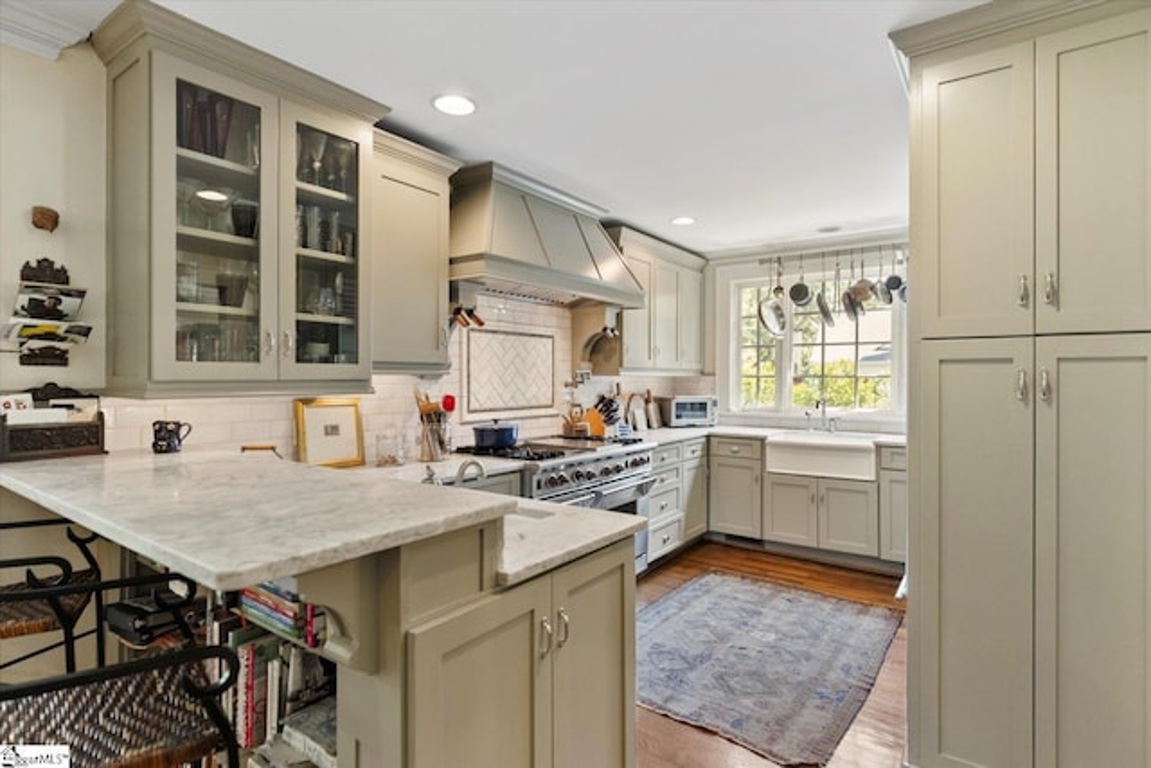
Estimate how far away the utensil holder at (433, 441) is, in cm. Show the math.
Opposite edges: (430, 425), (432, 462)
Physical span ≈ 19.2 cm
Apparent span = √((432 - 430)² + (462 - 425)²) = 37 px
Focal length ≈ 610 px
Distance = focal length × physical span / apparent span = 610 × 19.2 / 37 = 316.5 cm
